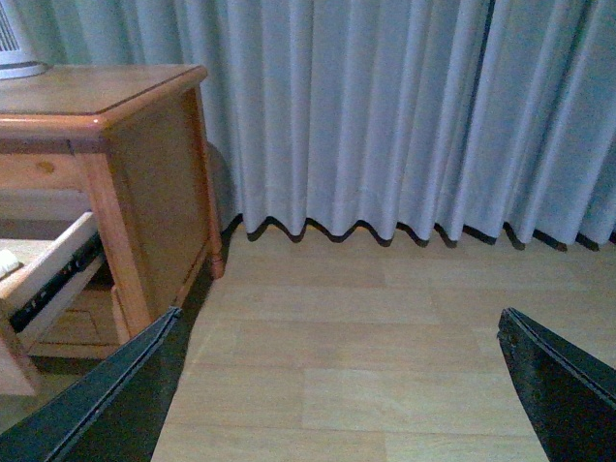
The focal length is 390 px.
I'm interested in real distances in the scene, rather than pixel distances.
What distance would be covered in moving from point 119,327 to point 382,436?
45.2 cm

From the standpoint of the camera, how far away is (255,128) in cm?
97.9

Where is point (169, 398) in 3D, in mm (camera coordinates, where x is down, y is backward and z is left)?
(40, -90, 33)

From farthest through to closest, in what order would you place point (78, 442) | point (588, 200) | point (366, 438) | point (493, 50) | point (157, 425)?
point (588, 200) > point (493, 50) > point (366, 438) > point (157, 425) > point (78, 442)

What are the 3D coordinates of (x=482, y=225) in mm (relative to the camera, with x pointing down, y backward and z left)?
(-17, -1150, -523)

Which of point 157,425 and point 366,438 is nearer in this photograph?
point 157,425

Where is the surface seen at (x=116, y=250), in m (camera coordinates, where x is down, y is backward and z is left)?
(0.025, -0.497, 0.248)

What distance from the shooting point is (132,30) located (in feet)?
2.918

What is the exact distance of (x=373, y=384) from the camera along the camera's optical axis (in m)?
0.722

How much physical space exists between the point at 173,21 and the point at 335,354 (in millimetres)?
819

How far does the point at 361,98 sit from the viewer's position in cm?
93.9

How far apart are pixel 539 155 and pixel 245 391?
93.4cm

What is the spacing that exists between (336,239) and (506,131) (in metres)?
0.540

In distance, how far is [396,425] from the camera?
25.52 inches

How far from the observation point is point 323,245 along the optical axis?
1.145 m

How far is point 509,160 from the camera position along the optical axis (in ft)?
3.274

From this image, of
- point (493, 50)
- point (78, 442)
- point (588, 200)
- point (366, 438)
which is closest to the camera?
point (78, 442)

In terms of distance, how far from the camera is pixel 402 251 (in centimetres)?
111.8

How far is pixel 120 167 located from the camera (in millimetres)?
485

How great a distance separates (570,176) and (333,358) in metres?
0.825

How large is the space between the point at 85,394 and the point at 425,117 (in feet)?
3.343

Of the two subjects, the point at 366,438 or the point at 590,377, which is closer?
the point at 590,377

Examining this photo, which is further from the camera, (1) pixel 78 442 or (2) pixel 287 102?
(2) pixel 287 102
